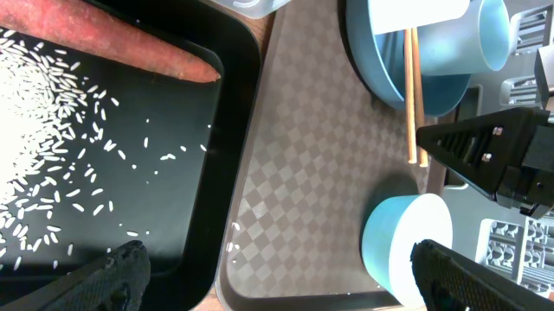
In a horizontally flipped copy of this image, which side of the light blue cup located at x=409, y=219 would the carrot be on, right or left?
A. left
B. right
B. right
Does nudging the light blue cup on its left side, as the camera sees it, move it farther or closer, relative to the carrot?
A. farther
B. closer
A. farther
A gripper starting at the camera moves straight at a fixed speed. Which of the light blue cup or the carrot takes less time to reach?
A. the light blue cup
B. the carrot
B. the carrot
